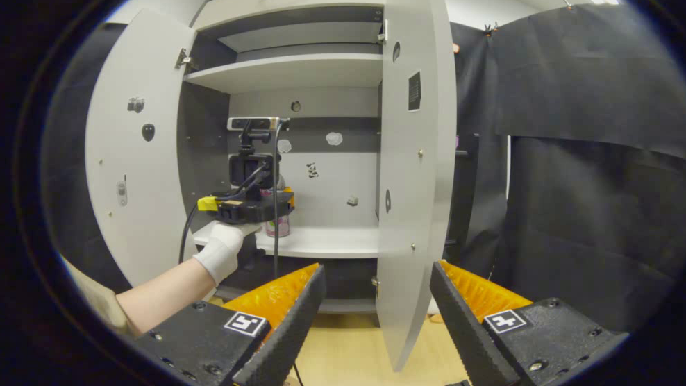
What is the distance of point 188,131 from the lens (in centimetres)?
44.5

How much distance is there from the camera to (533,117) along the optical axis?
0.63 m

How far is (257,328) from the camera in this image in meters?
0.07

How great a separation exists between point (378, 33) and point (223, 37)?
18.33 inches

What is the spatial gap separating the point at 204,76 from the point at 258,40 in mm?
256

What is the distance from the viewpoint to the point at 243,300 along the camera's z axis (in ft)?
0.32

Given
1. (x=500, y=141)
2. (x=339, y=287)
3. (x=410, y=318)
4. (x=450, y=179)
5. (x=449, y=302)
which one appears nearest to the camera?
(x=449, y=302)

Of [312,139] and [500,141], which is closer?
[312,139]

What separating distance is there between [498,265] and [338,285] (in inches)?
36.22

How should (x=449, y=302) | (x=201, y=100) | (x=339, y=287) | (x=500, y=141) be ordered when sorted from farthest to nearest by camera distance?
(x=500, y=141)
(x=339, y=287)
(x=201, y=100)
(x=449, y=302)

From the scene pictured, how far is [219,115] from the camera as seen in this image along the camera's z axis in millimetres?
590

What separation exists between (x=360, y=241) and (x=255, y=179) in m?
0.32

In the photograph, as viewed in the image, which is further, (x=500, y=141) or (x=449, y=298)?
(x=500, y=141)

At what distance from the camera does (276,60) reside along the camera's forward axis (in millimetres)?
378

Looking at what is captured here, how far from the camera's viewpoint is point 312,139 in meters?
0.68

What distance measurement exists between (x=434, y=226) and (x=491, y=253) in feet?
4.03

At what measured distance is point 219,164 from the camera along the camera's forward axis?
63.9 centimetres

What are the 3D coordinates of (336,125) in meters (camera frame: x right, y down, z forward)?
(-0.024, -0.239, 0.669)

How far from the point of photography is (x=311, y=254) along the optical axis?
0.47m

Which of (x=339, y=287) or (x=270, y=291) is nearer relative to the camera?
(x=270, y=291)

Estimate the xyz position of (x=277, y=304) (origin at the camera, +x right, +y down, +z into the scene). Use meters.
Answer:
(-0.036, 0.066, 0.099)

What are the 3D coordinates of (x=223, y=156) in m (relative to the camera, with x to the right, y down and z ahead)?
(-0.402, -0.128, 0.656)

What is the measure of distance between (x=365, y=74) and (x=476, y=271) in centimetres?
130.0
